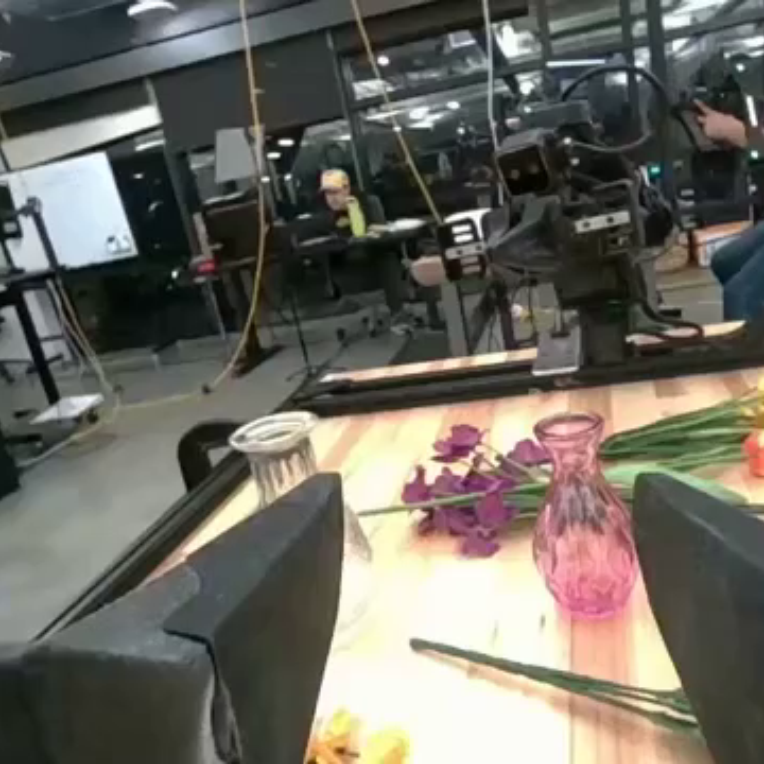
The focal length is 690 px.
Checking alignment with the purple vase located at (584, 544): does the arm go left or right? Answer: The answer is right.
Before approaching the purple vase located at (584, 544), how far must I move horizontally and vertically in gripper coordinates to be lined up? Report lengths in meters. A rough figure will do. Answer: Move the gripper 0.08 m to the right and 0.15 m down.
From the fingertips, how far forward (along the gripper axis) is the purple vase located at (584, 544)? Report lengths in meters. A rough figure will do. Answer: The purple vase located at (584, 544): 0.22 m.
